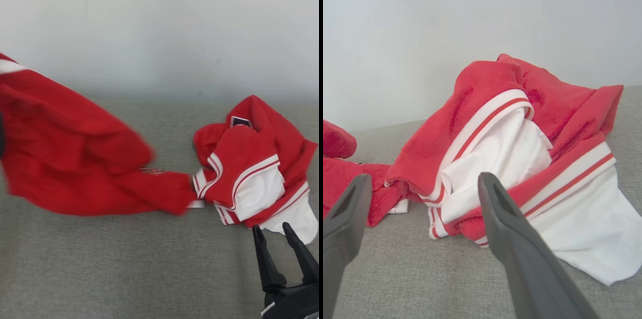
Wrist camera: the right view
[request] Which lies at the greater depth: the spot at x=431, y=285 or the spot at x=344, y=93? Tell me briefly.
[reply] The spot at x=344, y=93, it's more distant.
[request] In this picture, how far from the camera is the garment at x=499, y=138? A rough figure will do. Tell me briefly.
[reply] Approximately 212 millimetres.
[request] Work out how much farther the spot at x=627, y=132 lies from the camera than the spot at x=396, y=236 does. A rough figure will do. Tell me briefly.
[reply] It's 62 millimetres deeper.
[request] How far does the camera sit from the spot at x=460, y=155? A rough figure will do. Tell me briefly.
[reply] It's roughly 219 millimetres from the lens.
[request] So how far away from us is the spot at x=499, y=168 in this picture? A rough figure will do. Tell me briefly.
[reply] I'd say 190 millimetres.
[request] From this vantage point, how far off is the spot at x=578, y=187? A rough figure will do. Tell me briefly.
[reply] It's about 204 millimetres away.
